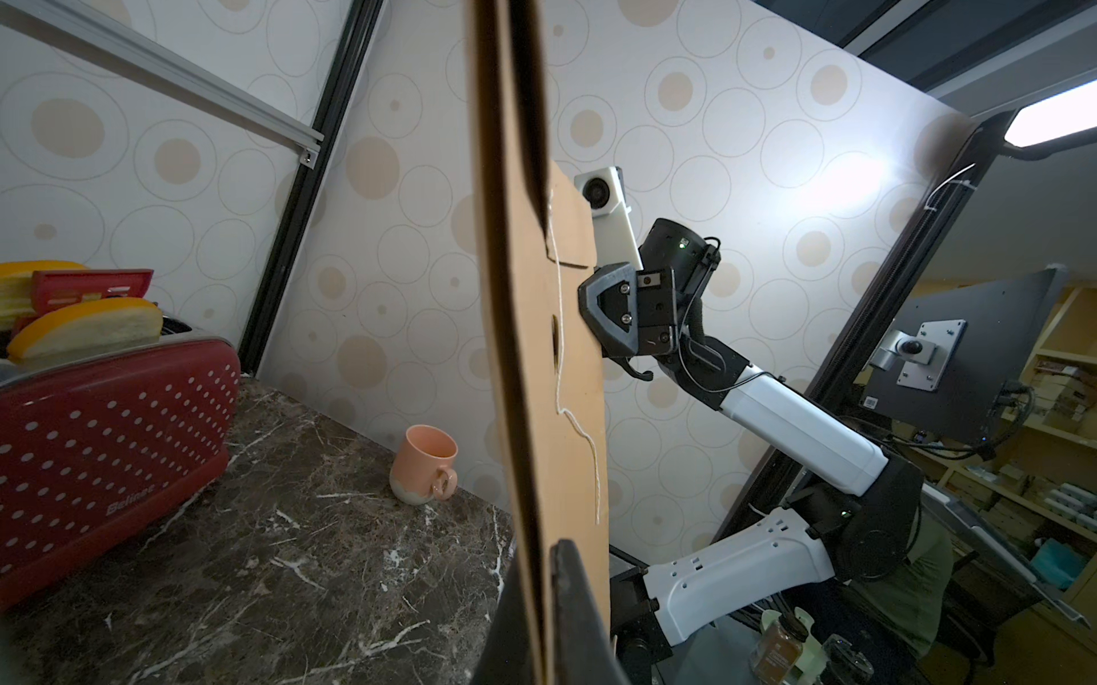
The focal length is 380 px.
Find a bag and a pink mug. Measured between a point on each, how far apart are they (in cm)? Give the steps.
Bag: pixel (523, 356), depth ≈ 8.2 cm
Pink mug: pixel (424, 468), depth ≈ 60.0 cm
Gap in the image plane ≈ 25.8 cm
Depth gap = 60.0 - 8.2 = 51.8 cm
Distance = √(gap in the image plane² + depth gap²) = √(25.8² + 51.8²) = 57.9 cm
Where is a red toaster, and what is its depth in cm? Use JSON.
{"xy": [107, 450], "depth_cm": 32.9}
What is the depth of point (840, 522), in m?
0.408
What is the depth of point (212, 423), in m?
0.445
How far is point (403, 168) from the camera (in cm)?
72.1
